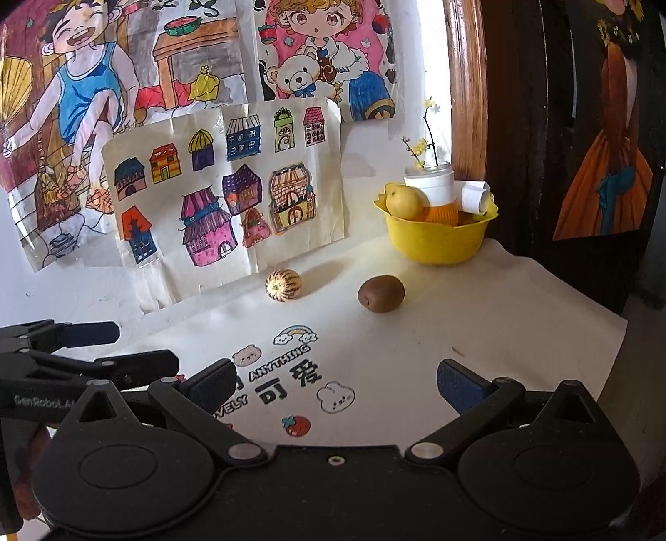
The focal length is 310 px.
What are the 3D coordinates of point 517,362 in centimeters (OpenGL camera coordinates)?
(22.2, -9.2, -33.0)

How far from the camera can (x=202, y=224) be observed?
41.0 cm

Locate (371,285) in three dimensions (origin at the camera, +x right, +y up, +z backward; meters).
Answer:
(0.047, 0.003, -0.419)

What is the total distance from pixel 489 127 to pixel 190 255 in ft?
1.801

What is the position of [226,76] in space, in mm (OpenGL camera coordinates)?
(-149, 284, -330)

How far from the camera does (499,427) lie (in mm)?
68

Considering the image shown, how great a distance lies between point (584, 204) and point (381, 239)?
25.41 inches

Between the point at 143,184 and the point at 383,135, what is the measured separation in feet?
1.343

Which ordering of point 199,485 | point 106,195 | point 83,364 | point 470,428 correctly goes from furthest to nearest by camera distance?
point 106,195, point 83,364, point 470,428, point 199,485

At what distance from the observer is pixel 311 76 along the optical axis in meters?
0.397

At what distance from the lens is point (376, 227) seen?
60.4 centimetres

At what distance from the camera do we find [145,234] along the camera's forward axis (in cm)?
36.8

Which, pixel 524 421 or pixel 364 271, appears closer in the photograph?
pixel 524 421

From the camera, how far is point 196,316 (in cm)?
45.8

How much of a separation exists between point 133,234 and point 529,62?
2.673 feet

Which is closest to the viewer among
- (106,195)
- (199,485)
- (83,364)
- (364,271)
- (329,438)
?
(199,485)

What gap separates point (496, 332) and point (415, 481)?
38.5 cm

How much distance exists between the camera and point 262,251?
0.479 metres

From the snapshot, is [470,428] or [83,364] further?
[83,364]

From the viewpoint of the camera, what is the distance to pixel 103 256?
0.345 m

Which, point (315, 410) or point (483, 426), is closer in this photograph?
point (483, 426)

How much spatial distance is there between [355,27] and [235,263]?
44.3cm

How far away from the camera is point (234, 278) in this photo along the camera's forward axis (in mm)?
468
